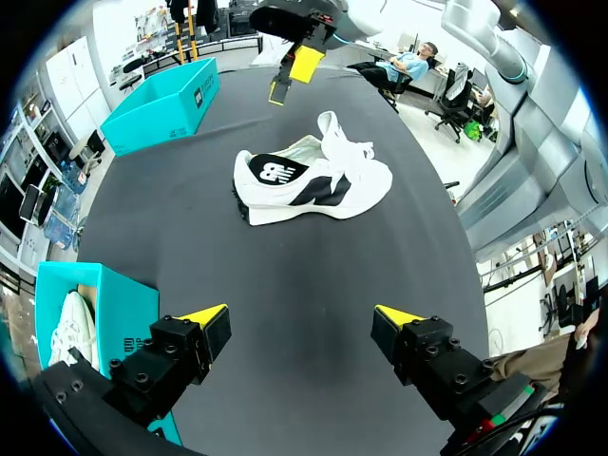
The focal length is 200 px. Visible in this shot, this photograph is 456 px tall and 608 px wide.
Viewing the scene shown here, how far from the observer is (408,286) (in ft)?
1.01

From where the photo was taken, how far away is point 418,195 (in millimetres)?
403

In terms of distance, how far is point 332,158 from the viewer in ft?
0.90

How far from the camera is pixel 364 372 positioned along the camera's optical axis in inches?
9.52

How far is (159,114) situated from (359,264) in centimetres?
56.7

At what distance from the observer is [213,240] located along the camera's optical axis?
315 millimetres

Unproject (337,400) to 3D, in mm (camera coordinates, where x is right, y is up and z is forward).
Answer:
(53, -251, 220)

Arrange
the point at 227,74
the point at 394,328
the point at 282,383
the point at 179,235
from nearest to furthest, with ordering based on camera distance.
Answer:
the point at 394,328 → the point at 282,383 → the point at 179,235 → the point at 227,74

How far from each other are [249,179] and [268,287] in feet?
0.53

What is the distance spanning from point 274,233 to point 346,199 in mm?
132

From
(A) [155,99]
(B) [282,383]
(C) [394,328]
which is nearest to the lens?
(C) [394,328]

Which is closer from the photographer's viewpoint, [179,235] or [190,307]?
[190,307]

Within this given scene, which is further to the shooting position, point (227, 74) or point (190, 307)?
point (227, 74)

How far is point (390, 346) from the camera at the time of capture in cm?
7.4

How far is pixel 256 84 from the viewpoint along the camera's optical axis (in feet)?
1.96

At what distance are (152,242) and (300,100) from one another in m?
0.58

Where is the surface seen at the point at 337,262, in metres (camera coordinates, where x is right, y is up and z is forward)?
(0.057, -0.048, 0.318)

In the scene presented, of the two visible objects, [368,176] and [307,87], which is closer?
[368,176]

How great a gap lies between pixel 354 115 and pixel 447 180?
1.69 metres

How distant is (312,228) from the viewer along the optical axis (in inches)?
13.43

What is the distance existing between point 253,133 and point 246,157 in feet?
0.75

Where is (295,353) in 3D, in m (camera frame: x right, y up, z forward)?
(-0.009, -0.174, 0.251)

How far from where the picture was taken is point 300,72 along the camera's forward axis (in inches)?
6.10
